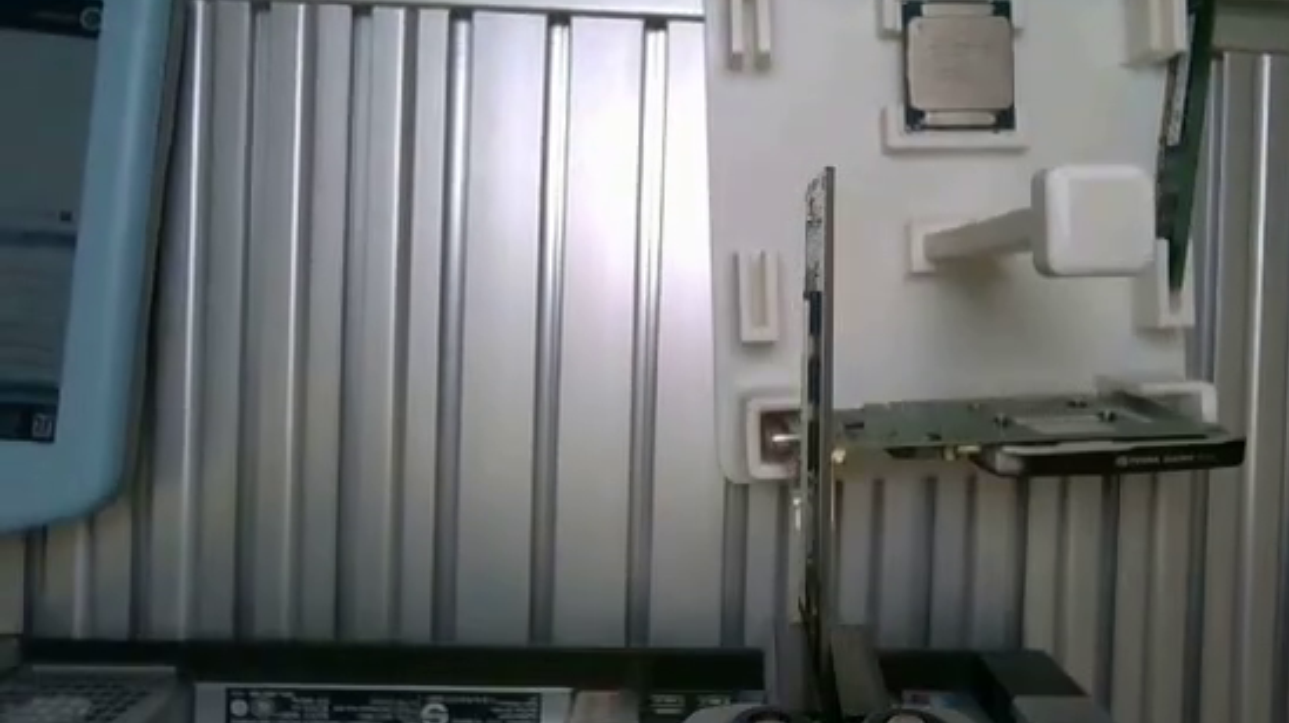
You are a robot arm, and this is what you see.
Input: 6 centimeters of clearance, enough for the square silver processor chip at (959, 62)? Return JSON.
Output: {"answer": true}
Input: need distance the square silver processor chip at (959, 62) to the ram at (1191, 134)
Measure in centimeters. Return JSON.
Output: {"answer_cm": 9.5}
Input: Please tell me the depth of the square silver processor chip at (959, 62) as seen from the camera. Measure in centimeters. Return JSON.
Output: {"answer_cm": 36.3}
